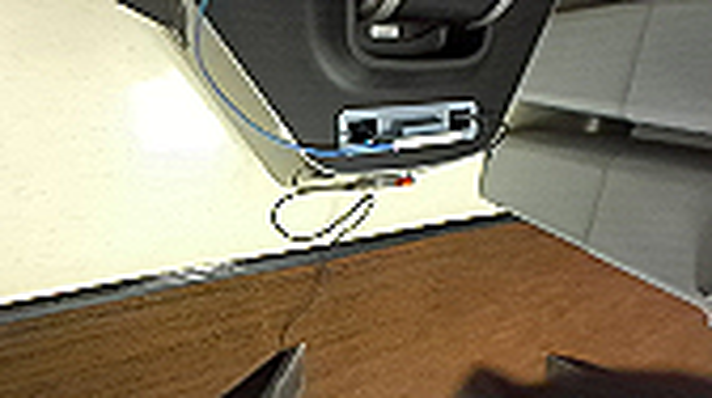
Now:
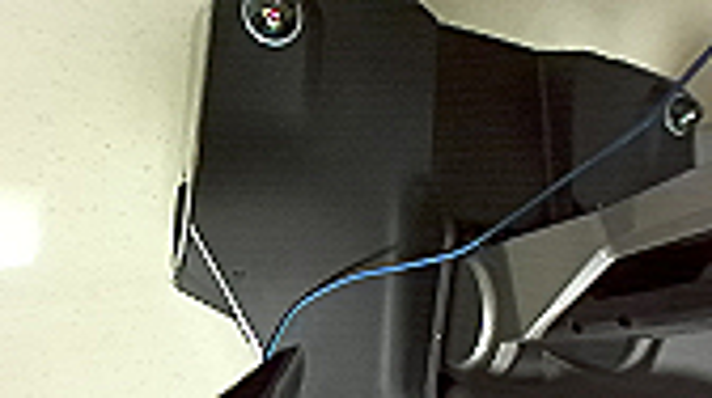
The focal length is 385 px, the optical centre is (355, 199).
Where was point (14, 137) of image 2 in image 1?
out of view
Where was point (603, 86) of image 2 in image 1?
out of view
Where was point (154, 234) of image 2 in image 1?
out of view
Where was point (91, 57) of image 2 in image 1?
out of view
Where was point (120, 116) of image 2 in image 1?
out of view
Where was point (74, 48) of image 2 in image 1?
out of view
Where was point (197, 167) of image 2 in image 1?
out of view
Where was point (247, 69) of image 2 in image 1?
out of view
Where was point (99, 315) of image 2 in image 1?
[35, 85]
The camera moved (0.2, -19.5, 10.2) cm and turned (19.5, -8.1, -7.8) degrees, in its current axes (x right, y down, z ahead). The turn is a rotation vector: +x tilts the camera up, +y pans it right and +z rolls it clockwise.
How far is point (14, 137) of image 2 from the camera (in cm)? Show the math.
Match in image 1: out of view, so can't triangulate
Depth ≈ 55.2 cm
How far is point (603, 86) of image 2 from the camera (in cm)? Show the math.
Match in image 1: out of view, so can't triangulate
Depth ≈ 49.3 cm
